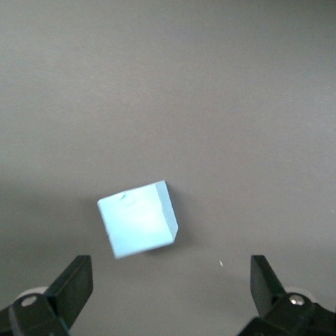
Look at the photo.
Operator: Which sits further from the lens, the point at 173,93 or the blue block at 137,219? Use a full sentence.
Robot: Between the point at 173,93 and the blue block at 137,219, the one that lies farther from the camera is the point at 173,93.
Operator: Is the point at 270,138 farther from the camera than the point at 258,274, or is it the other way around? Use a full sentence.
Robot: Of the two, the point at 270,138 and the point at 258,274, the farther is the point at 270,138.
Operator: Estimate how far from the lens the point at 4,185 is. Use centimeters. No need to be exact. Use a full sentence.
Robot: The point at 4,185 is at a depth of 34 cm.
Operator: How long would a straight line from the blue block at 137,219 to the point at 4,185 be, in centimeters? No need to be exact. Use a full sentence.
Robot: Measured in 3D, the distance from the blue block at 137,219 to the point at 4,185 is 20 cm.
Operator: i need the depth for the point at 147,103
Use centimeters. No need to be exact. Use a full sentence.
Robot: The point at 147,103 appears at a camera distance of 32 cm.
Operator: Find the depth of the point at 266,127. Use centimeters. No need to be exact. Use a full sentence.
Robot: Looking through the camera, the point at 266,127 is about 30 cm away.
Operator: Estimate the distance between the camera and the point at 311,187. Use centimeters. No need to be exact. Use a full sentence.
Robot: The point at 311,187 is at a depth of 30 cm.
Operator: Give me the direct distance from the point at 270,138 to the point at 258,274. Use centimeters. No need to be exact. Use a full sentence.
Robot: Going straight from the point at 270,138 to the point at 258,274 covers 21 cm.
